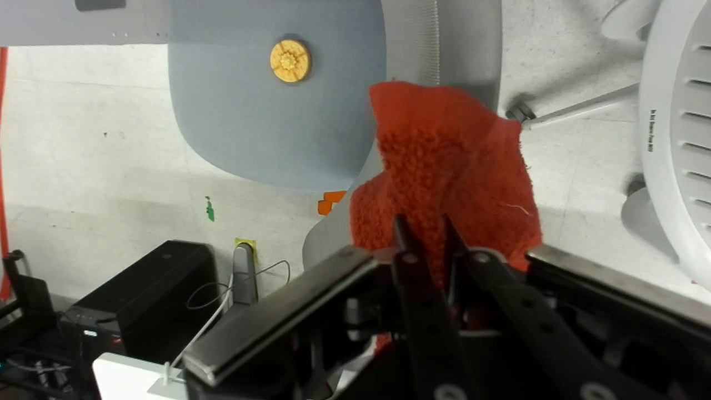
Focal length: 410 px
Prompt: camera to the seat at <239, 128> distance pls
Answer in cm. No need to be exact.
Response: 79 cm.

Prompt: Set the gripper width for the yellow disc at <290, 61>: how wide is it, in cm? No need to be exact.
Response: 7 cm.

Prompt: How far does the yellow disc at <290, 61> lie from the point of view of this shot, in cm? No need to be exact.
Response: 71 cm.

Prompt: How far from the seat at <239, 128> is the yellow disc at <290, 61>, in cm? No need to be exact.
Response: 17 cm.

